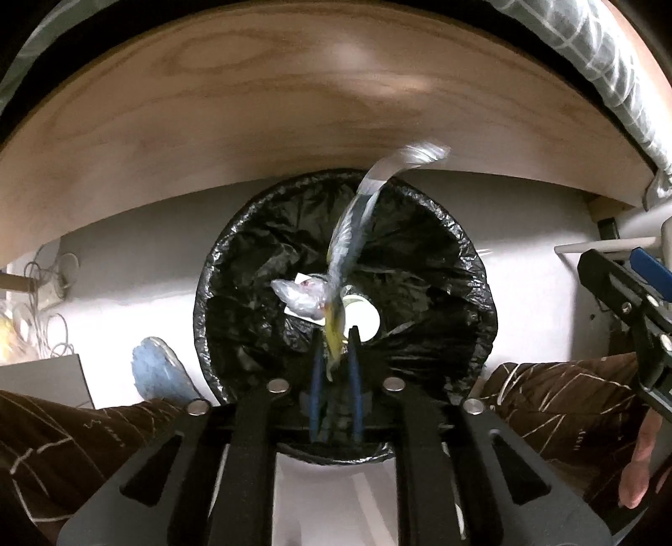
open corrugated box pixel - open corrugated box not visible
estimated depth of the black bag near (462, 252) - 0.231 m
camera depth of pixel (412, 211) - 0.246 m
